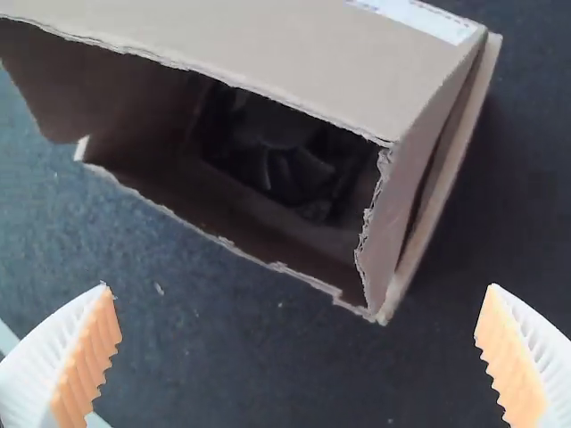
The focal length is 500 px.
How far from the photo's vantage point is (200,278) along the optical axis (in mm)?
310

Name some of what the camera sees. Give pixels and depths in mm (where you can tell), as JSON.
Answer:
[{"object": "fan", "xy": [277, 165], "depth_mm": 267}, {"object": "box", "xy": [295, 72]}]

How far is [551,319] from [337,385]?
0.14 metres

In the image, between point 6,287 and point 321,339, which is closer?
point 321,339

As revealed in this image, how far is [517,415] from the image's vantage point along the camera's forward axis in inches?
3.79

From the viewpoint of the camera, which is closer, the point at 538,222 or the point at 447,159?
the point at 447,159

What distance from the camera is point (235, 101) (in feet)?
0.91

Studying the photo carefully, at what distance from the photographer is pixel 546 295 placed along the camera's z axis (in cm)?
24.5

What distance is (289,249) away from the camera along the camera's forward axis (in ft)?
0.82

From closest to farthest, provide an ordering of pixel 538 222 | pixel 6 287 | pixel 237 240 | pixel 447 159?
pixel 447 159 < pixel 237 240 < pixel 538 222 < pixel 6 287

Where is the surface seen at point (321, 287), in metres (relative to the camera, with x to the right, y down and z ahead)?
(0.012, 0.026, 0.199)

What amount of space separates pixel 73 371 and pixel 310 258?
164 millimetres

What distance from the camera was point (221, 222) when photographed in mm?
240

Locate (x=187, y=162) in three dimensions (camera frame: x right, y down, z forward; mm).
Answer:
(-63, -37, 291)

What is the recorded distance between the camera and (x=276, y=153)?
0.27m

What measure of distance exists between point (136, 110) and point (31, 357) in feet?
0.57

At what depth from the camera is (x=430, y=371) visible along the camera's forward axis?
0.27 meters

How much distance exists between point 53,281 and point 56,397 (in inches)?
11.82
